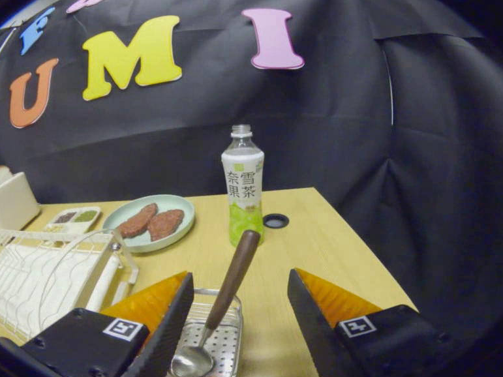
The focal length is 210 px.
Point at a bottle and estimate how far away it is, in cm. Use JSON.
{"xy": [243, 187], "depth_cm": 28.2}
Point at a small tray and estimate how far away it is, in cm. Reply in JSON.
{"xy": [74, 218], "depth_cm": 42.1}
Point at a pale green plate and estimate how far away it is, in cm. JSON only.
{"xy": [120, 216], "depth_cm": 41.5}
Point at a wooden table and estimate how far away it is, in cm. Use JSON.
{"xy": [319, 259], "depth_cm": 29.3}
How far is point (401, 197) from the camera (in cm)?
57.1
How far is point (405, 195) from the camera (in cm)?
55.2
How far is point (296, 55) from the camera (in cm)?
47.0
